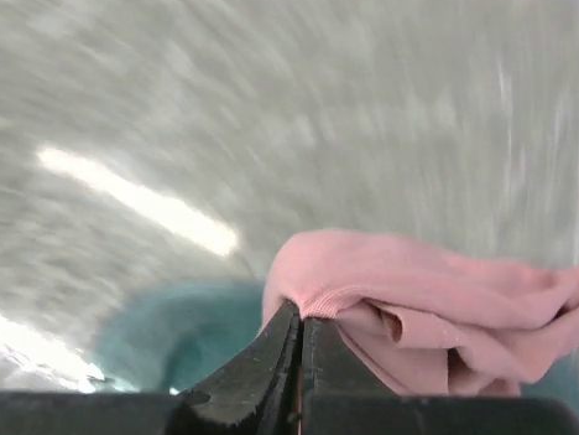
What's the distance to the spot at pixel 288,124 from the camera position? Reply in plain English.
Answer: The image puts the spot at pixel 288,124 at a depth of 18.9 inches.
Between the spot at pixel 567,366 and the spot at pixel 567,210, what's the distance? Reply in plain English.
Answer: The real-world distance between the spot at pixel 567,366 and the spot at pixel 567,210 is approximately 5.8 inches.
From where this photo was taken, how far away is the spot at pixel 52,403? Reply in plain English.
Answer: The spot at pixel 52,403 sits 1.3 inches from the camera.
Depth estimate for the spot at pixel 163,252, please. Reply in plain English.
Answer: The distance from the camera to the spot at pixel 163,252 is 18.0 inches.
I need the actual distance from the spot at pixel 52,403 to the spot at pixel 248,322, not the on-screen one. Reply in plain English.
Answer: In the real scene, the spot at pixel 52,403 and the spot at pixel 248,322 are separated by 16.3 inches, point to point.
